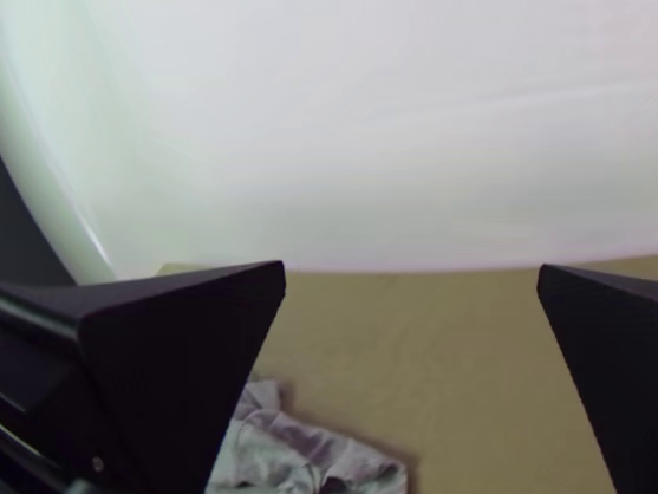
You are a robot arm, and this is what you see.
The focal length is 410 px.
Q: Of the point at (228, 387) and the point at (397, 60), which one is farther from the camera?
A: The point at (397, 60).
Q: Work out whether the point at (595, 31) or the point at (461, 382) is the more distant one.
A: The point at (461, 382).
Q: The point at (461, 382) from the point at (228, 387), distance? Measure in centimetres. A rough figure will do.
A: 41 cm.
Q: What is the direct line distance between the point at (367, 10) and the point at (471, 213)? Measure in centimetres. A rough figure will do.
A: 30 cm.
